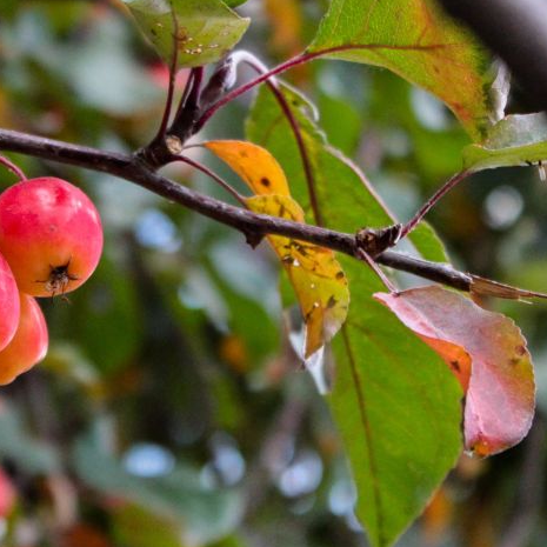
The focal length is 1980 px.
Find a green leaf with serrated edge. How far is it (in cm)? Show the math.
Position in the image: (372, 351)
Edges: (271, 97), (419, 512)
Size in pixels = sqrt((419 - 271)**2 + (512 - 97)**2) = 441 px
Physical size ~ 8.4 cm
Distance from the camera = focal length * physical size / size in pixels = 1980 * 8.4 / 441 = 37.7 cm
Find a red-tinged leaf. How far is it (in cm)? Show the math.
Position in the image: (475, 361)
Edges: (424, 287), (525, 435)
Size in pixels = sqrt((525 - 424)**2 + (435 - 287)**2) = 179 px
Physical size ~ 2.9 cm
Distance from the camera = focal length * physical size / size in pixels = 1980 * 2.9 / 179 = 32.1 cm
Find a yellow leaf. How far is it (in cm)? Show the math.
Position in the image: (308, 275)
Edges: (273, 195), (334, 334)
Size in pixels = sqrt((334 - 273)**2 + (334 - 195)**2) = 152 px
Physical size ~ 2.6 cm
Distance from the camera = focal length * physical size / size in pixels = 1980 * 2.6 / 152 = 33.9 cm
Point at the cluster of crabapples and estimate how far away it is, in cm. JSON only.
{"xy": [0, 280], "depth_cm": 32.8}
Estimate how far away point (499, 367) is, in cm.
32.3
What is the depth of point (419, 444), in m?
0.376
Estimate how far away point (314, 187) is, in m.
0.378
